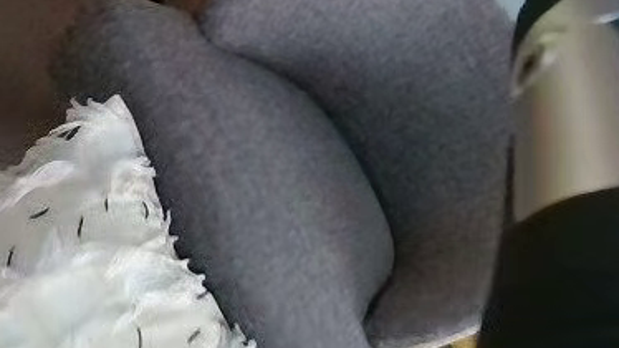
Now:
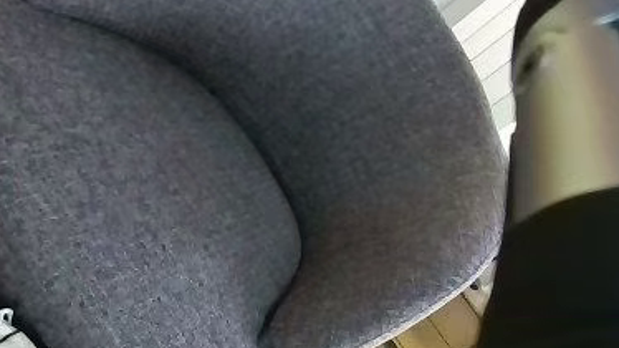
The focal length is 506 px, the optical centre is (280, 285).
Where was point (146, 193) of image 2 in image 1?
[291, 196]
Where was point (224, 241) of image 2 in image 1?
[341, 240]
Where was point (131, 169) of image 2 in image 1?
[281, 178]
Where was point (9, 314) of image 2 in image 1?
[202, 278]
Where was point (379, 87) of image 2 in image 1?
[477, 117]
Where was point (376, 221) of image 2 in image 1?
[467, 234]
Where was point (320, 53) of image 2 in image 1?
[426, 86]
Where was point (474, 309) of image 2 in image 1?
hidden
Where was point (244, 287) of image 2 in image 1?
[355, 279]
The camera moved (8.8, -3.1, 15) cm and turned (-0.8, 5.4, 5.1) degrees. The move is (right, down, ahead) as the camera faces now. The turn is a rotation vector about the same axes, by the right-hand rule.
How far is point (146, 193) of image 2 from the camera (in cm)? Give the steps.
In image 1: (291, 196)
Lens distortion: small
Without the rotation = (291, 196) rotated by (0.8, -5.4, -5.1) degrees = (235, 190)
Shift in x = 235 - 146 = 89 px
Pixels from centre = 235 - 280 = -45 px
Depth = (focal length * move right - pixels from centre * move ahead) / shift = (506 * 8.8 - (-45) * 15) / 89 = (4452.8 - (-675)) / 89 = 5127.8 / 89 = 57.6 cm
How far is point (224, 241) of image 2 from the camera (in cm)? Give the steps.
In image 1: (341, 240)
Lens distortion: small
Without the rotation = (341, 240) rotated by (0.8, -5.4, -5.1) degrees = (289, 230)
Shift in x = 289 - 224 = 65 px
Pixels from centre = 289 - 280 = 9 px
Depth = (focal length * move right - pixels from centre * move ahead) / shift = (506 * 8.8 - 9 * 15) / 65 = (4452.8 - 135) / 65 = 4317.8 / 65 = 66.4 cm
